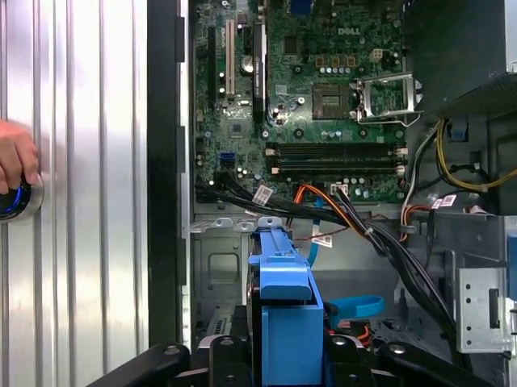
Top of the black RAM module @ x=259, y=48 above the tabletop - 86 mm
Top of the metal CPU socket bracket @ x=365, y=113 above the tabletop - 41 mm
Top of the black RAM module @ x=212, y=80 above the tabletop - 25 mm
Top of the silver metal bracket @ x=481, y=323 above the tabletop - 161 mm
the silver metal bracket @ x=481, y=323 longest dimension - 61 mm
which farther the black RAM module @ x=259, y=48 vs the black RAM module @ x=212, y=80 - the black RAM module @ x=212, y=80
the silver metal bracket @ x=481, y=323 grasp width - 34 mm
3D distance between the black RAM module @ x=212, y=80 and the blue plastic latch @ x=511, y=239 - 318 mm
